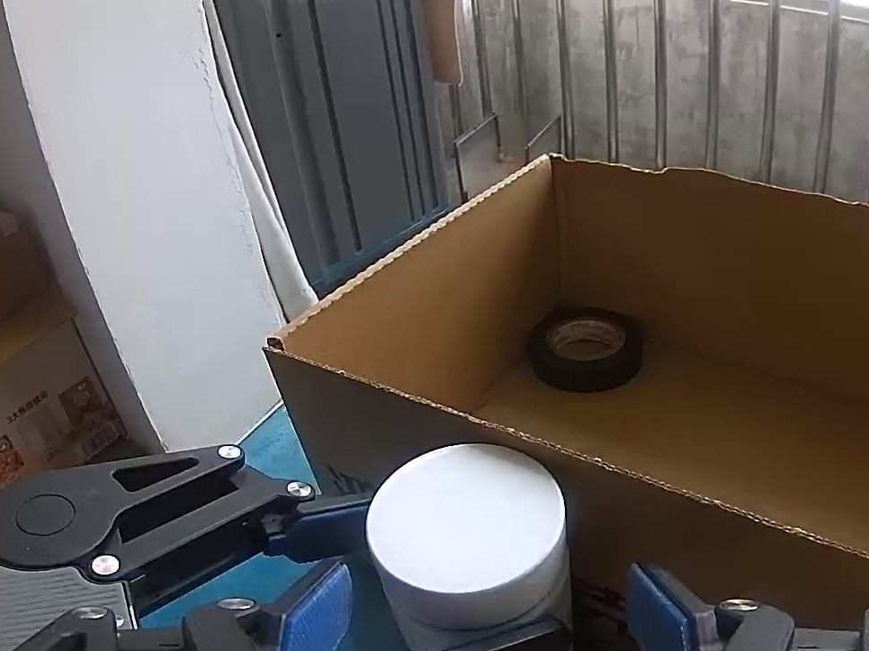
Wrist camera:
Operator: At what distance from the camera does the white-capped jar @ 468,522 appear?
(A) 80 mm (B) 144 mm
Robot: (B)
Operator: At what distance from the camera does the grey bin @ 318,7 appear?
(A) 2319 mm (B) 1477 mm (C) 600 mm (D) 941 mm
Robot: (D)
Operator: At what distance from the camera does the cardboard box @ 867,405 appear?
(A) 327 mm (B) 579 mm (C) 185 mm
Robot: (A)
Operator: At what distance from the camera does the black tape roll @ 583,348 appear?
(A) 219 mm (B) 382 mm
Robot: (B)
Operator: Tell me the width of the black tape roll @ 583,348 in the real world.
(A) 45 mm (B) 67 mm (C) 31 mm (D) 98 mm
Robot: (B)
